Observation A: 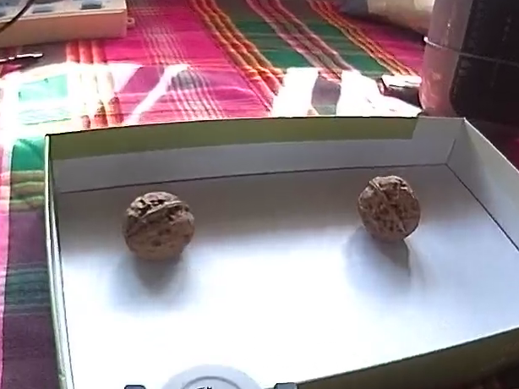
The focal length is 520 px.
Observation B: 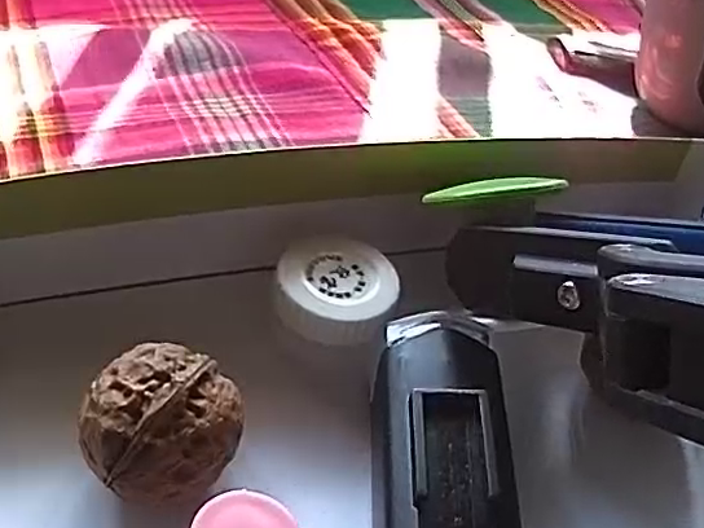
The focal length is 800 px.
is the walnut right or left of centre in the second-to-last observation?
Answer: Left
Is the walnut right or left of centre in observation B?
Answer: Left
